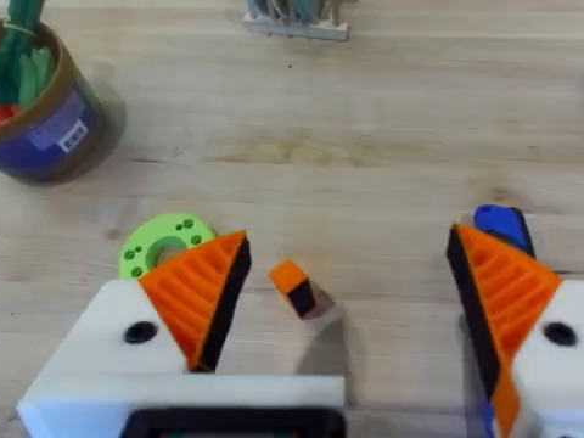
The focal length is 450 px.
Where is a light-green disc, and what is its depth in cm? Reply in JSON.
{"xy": [167, 243], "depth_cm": 41.5}
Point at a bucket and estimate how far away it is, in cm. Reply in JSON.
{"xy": [33, 122], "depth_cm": 38.7}
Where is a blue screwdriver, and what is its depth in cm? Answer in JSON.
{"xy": [501, 224], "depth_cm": 38.4}
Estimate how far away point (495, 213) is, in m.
0.391
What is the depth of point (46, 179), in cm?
46.0
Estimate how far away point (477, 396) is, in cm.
35.9
